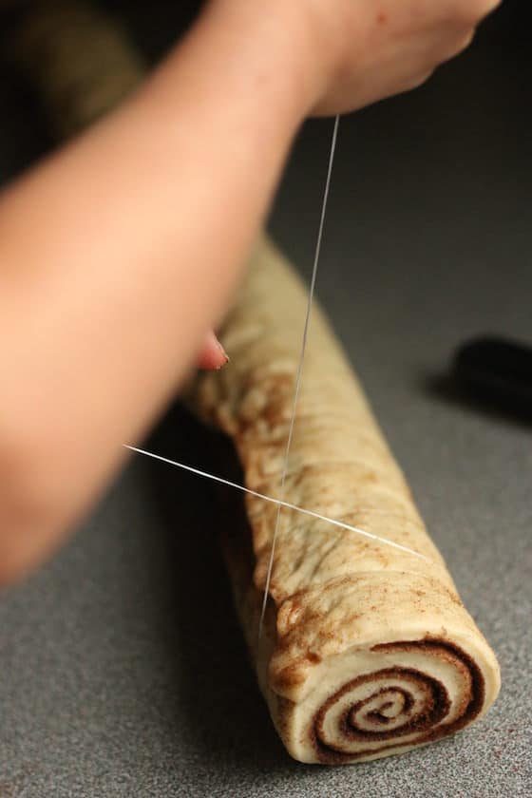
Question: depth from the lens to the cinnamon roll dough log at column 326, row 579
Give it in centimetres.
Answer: 49.4cm

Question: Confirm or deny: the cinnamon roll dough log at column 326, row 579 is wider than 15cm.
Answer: no

